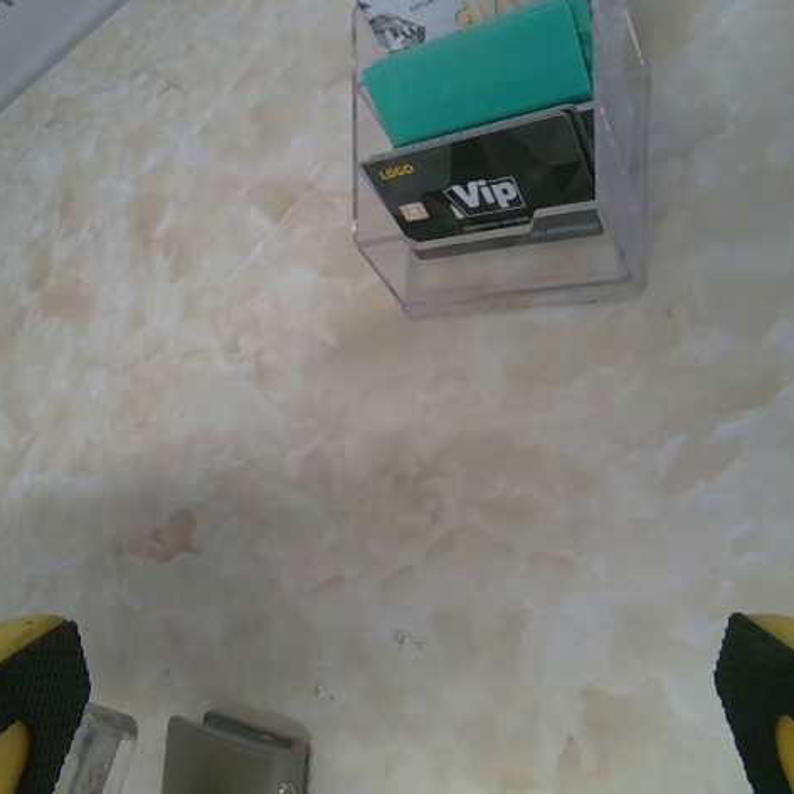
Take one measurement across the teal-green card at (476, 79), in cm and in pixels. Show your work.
Actual span ≈ 8.5 cm
Endpoints: (378, 113), (588, 42)
Apparent span = √((588 - 378)² + (113 - 42)²) = 222 px
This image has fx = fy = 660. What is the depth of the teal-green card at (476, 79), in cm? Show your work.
Distance = focal length × actual span / apparent span = 660 × 8.5 / 222 = 25.3 cm
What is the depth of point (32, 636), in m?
0.083
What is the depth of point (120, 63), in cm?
50.3
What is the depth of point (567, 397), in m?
0.255
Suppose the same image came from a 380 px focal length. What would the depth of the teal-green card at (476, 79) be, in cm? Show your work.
Distance = focal length × actual span / apparent span = 380 × 8.5 / 222 = 14.5 cm
